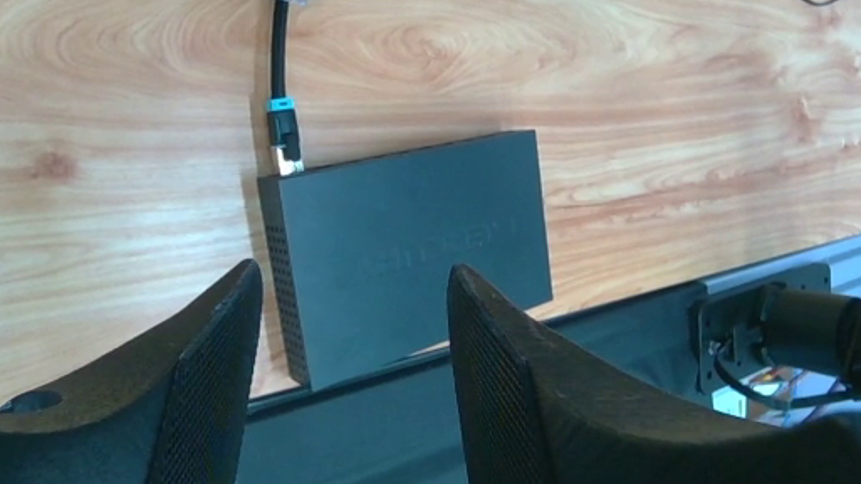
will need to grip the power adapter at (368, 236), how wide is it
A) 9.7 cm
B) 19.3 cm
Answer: A
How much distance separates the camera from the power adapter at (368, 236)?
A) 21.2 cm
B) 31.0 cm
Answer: B
